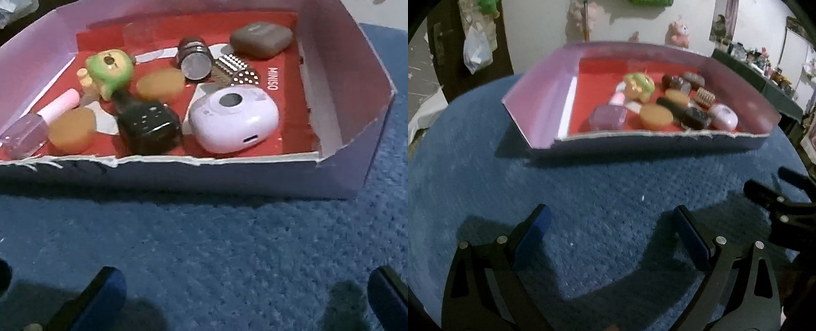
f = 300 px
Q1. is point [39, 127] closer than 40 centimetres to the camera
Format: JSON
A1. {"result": true}

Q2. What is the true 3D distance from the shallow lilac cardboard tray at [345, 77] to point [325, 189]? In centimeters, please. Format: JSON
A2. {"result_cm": 7.8}

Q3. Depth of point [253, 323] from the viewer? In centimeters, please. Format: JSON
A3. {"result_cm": 10.6}

